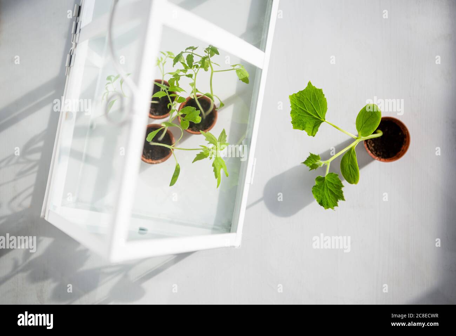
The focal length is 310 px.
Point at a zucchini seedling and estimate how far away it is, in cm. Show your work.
Position in the image: (310, 124)
Endpoints: (309, 81), (344, 200)
Size in pixels = √((344 - 309)² + (200 - 81)²) = 124 px
True size ≈ 16.6 cm
Distance = focal length × true size / size in pixels = 310 × 16.6 / 124 = 41.5 cm
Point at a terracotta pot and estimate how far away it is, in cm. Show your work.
Position in the image: (402, 148)
Endpoints: (382, 161), (403, 123)
Size in pixels = √((403 - 382)² + (161 - 123)²) = 43 px
True size ≈ 6.7 cm
Distance = focal length × true size / size in pixels = 310 × 6.7 / 43 = 48.3 cm
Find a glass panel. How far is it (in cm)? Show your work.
Position in the image: (197, 176)
Endpoints: (175, 236), (226, 51)
Size in pixels = √((226 - 175)² + (236 - 51)²) = 192 px
True size ≈ 24.4 cm
Distance = focal length × true size / size in pixels = 310 × 24.4 / 192 = 39.4 cm
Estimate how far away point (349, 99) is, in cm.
52.0
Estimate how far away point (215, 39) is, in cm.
33.9
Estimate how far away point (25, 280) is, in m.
0.50
